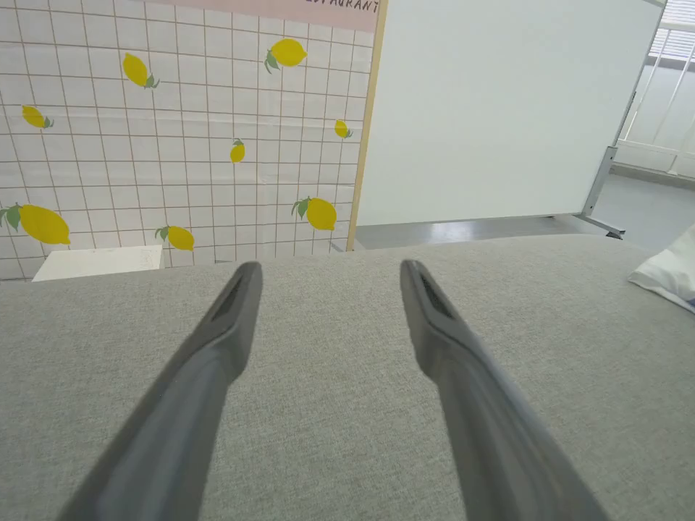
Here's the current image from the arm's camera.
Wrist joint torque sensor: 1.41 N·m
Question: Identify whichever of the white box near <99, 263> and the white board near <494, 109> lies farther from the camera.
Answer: The white board, I'd say.

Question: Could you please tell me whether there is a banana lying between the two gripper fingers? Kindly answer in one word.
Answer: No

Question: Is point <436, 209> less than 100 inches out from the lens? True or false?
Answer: true

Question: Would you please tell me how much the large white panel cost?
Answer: I'm sorry, but the panel's price can't be told from this photo.

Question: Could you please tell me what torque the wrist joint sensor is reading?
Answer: The wrist joint torque sensor is reading 1.41 N·m.

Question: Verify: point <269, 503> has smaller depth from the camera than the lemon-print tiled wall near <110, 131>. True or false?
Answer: true

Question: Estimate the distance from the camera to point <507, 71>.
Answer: Around 42.9 inches.

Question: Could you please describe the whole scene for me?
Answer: Two dark gripper fingers reach over a wide, mostly bare grey surface. Behind it are a white grid-patterned backdrop printed with yellow lemons and a large plain white panel on a metal stand. A white, crumpled item sits at the right edge, and a pale floor and a railing are visible beyond.

